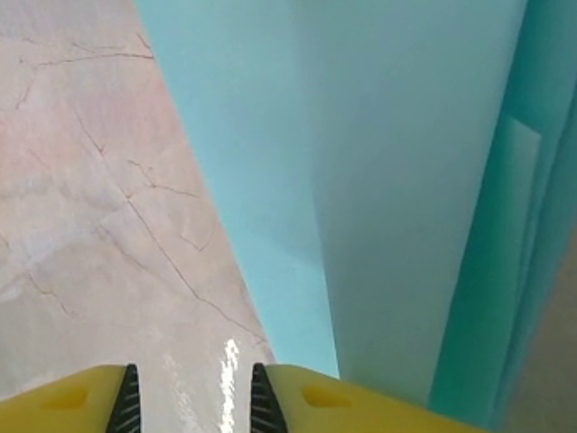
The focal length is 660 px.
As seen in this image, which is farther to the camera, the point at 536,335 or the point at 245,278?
the point at 245,278

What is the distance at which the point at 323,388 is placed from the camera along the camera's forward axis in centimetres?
8.4

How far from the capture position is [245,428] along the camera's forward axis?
142 millimetres

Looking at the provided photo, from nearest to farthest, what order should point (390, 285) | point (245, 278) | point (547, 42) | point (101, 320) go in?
point (547, 42), point (390, 285), point (245, 278), point (101, 320)

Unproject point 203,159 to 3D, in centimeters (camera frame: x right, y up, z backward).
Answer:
(-1.6, 1.1, -12.4)

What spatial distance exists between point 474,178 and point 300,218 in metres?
0.033

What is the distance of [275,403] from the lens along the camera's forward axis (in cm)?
8.0

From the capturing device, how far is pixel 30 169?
0.655 feet

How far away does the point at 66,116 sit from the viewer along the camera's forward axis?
0.547ft

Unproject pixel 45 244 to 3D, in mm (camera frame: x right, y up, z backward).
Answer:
(-79, -10, -207)

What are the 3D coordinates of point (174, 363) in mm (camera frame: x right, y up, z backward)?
(-27, -35, -158)

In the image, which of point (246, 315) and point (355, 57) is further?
point (246, 315)

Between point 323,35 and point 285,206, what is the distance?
30 mm

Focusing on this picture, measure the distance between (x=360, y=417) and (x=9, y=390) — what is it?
10.84 inches

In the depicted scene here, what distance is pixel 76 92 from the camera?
0.158 m

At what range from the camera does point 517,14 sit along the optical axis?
2.80 inches

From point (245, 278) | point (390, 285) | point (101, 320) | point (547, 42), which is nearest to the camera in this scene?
point (547, 42)

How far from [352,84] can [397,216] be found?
19mm

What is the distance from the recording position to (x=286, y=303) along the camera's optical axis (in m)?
0.117

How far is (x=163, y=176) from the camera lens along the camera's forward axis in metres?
0.137

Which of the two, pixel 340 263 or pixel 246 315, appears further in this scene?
pixel 246 315
